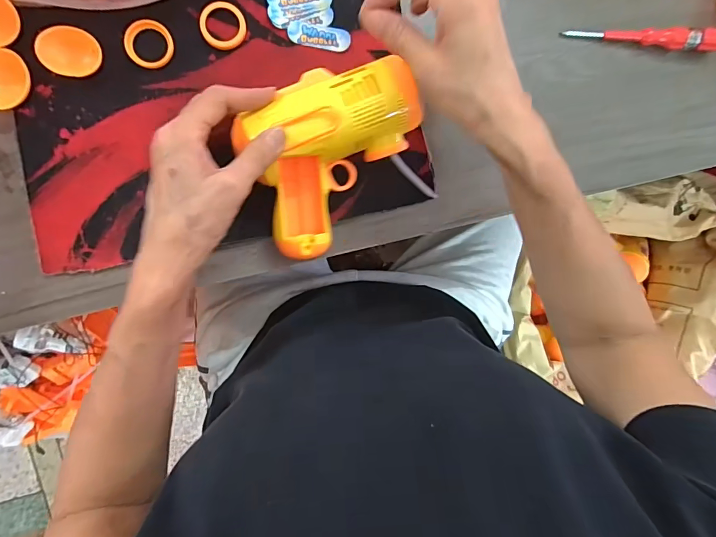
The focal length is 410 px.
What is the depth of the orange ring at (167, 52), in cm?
32.3
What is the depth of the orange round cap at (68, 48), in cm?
31.1
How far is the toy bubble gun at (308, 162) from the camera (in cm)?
31.2
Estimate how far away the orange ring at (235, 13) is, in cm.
32.9
